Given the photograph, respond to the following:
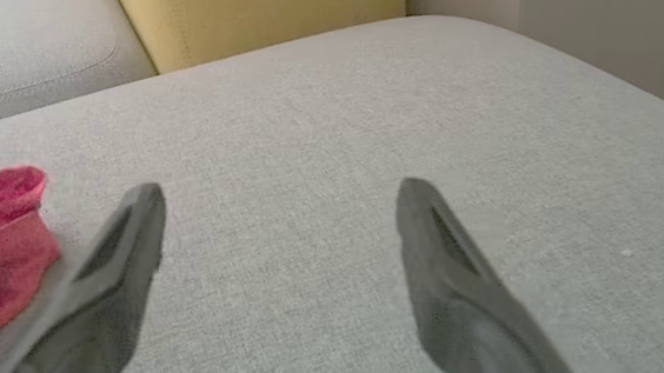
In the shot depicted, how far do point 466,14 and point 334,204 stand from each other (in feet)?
1.410

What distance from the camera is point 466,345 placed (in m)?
0.082

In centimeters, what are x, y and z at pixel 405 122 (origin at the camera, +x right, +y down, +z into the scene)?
(4.6, -4.1, 37.5)

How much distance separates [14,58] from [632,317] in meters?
0.665

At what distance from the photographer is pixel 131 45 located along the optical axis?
0.721 meters

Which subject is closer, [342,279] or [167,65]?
[342,279]

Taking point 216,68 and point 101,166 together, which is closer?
point 101,166

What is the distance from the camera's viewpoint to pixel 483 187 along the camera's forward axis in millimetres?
319

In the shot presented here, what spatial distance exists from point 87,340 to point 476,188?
10.54 inches

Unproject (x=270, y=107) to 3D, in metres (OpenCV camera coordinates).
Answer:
(-0.044, -0.056, 0.409)

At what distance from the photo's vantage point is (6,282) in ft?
0.849

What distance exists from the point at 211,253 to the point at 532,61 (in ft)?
0.964

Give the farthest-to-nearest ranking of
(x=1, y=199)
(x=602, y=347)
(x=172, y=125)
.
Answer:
(x=172, y=125) → (x=1, y=199) → (x=602, y=347)

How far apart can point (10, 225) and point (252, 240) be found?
0.117m

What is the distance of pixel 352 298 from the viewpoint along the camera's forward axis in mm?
263

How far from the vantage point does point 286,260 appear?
0.927ft

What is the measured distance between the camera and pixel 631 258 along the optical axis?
0.274 metres

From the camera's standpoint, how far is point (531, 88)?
1.331 ft

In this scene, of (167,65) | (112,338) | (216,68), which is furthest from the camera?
(167,65)

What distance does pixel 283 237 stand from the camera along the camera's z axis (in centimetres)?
29.5

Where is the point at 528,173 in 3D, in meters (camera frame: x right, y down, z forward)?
(0.105, -0.007, 0.327)

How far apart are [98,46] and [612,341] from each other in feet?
2.097

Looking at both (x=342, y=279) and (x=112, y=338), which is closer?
(x=112, y=338)
